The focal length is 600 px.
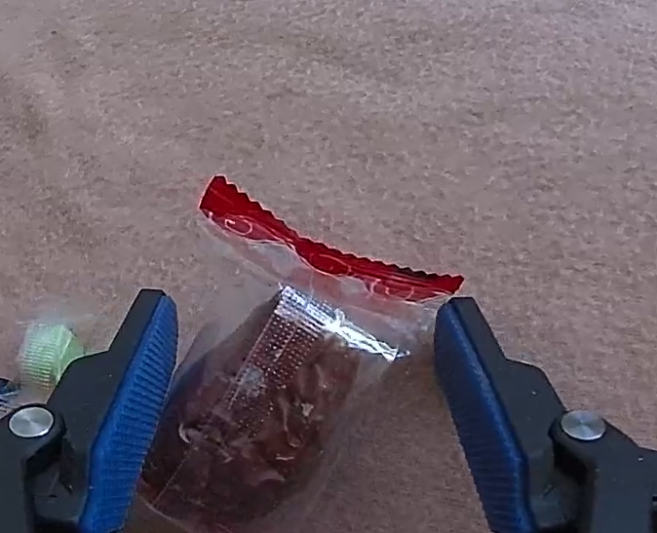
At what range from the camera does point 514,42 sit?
152 millimetres

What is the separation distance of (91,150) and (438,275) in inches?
4.43

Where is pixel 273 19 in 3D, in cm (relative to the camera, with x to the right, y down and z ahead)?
(-1.7, -7.7, 17.6)

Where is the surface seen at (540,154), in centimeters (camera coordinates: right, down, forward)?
(5.2, -2.6, 13.9)

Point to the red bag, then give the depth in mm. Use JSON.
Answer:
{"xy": [287, 399], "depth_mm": 106}

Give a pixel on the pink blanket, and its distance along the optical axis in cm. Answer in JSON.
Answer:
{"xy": [637, 145], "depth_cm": 13.2}

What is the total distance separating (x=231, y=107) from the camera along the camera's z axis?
0.548ft

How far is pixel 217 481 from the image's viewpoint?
0.362 ft

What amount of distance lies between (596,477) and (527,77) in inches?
4.29

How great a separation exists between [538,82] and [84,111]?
141mm

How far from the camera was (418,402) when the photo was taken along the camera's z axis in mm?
128

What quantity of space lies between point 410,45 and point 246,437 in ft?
0.374

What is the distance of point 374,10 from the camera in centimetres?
16.7

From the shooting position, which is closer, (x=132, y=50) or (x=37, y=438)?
(x=37, y=438)

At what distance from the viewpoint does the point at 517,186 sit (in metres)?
0.138

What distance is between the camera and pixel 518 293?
0.426 feet

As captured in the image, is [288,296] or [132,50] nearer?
[288,296]

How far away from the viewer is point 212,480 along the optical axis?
0.362 ft
